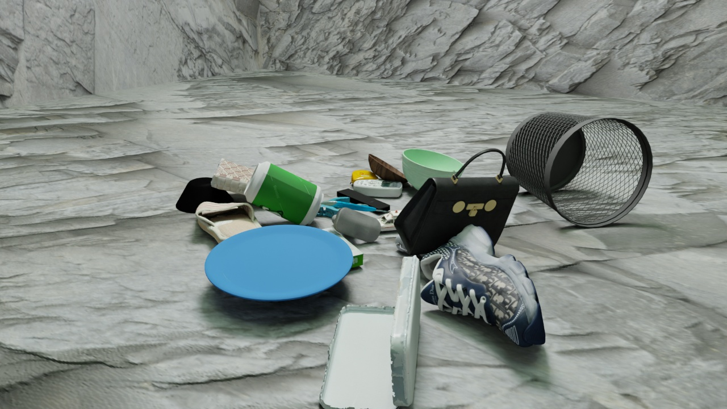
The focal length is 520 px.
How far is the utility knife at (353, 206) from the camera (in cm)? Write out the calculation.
Edge pixels: (321, 204), (384, 210)
Actual size across the view ≈ 12.4 cm
Apparent size = sqrt((384 - 321)^2 + (210 - 204)^2) = 63 px
Depth = focal length * actual size / apparent size = 520 * 12.4 / 63 = 102.3 cm
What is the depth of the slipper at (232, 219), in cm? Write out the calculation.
Edge pixels: (198, 224), (260, 224)
Actual size across the view ≈ 11.8 cm
Apparent size = 260 - 198 = 62 px
Depth = focal length * actual size / apparent size = 520 * 11.8 / 62 = 99.0 cm
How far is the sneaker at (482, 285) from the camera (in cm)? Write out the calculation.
Edge pixels: (420, 261), (542, 317)
Actual size across the view ≈ 19.2 cm
Apparent size = sqrt((542 - 420)^2 + (317 - 261)^2) = 134 px
Depth = focal length * actual size / apparent size = 520 * 19.2 / 134 = 74.5 cm
